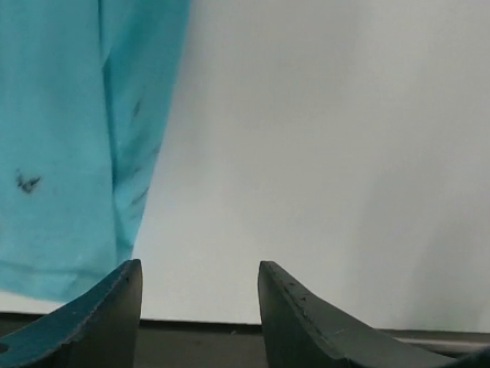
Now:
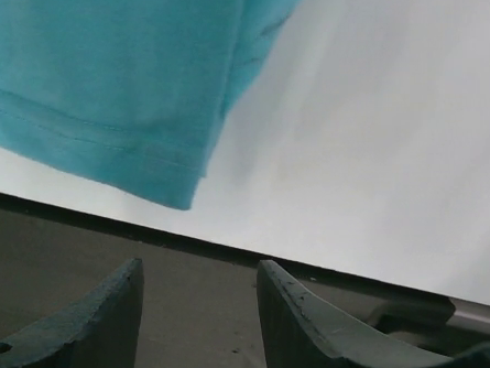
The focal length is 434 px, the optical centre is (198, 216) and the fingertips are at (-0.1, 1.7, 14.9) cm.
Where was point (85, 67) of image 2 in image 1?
[35, 244]
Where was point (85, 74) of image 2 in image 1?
[36, 247]
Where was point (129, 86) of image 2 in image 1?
[63, 248]
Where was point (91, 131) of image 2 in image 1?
[49, 275]
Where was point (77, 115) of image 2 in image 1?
[40, 268]
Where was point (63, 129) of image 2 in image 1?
[32, 276]
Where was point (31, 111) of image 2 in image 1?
[14, 269]
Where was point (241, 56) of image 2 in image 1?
[124, 217]
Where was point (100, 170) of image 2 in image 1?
[61, 294]
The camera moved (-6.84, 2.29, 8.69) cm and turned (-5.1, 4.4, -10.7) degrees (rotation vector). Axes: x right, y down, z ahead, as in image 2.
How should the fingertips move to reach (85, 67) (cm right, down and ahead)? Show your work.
In image 1: (35, 244)
Lens distortion: small
With the camera's turn undone = (35, 244) rotated by (5.1, -4.4, 10.7) degrees = (-3, 171)
Parallax in y = 171 - 67 = 104 px
Pixels from centre = 171 - 216 = -45 px
Depth = (focal length × move down - pixels from centre × move ahead) / parallax = (434 × 2.29 - (-45) × 8.69) / 104 = (993.86 - (-391.05)) / 104 = 1384.91 / 104 = 13.3 cm
Right of the camera = (x - centre x) × depth / focal length = (85 - 198) × 13.3 / 434 = -3.5 cm
Down from the camera = (y - centre y) × depth / focal length = (67 - 216) × 13.3 / 434 = -4.6 cm
From the fingertips = (right, down, depth) - fingertips = (-3.5, -4.6, 13.3) - (-0.1, 1.7, 14.9) = (-3.4, -6.3, -1.6) cm
Is that point where the fingertips would close? no
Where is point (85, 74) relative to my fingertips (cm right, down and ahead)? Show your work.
In image 1: (36, 247)
Lens distortion: small
With the camera's turn undone = (36, 247) rotated by (5.1, -4.4, 10.7) degrees = (-3, 174)
Parallax in y = 174 - 74 = 100 px
Pixels from centre = 174 - 216 = -42 px
Depth = (focal length × move down - pixels from centre × move ahead) / parallax = (434 × 2.29 - (-42) × 8.69) / 100 = (993.86 - (-364.98)) / 100 = 1358.84 / 100 = 13.6 cm
Right of the camera = (x - centre x) × depth / focal length = (85 - 198) × 13.6 / 434 = -3.5 cm
Down from the camera = (y - centre y) × depth / focal length = (74 - 216) × 13.6 / 434 = -4.4 cm
From the fingertips = (right, down, depth) - fingertips = (-3.5, -4.4, 13.6) - (-0.1, 1.7, 14.9) = (-3.4, -6.1, -1.3) cm
Is that point where the fingertips would close? no
